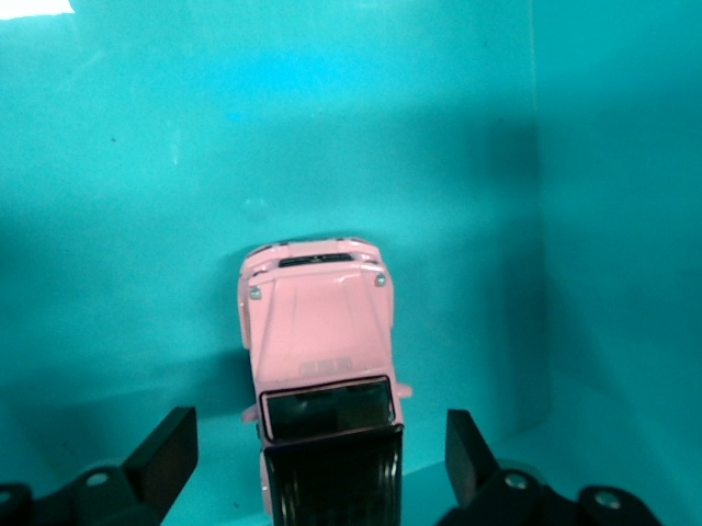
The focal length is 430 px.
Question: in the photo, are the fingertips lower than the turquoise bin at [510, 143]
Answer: yes

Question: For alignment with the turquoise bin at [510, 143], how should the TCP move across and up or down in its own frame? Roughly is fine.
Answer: right 7 centimetres, then up 11 centimetres

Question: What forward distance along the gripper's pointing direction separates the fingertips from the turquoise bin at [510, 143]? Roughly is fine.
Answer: 2 centimetres

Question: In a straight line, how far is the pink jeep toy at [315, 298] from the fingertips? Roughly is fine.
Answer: 5 centimetres

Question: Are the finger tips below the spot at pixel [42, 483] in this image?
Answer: no

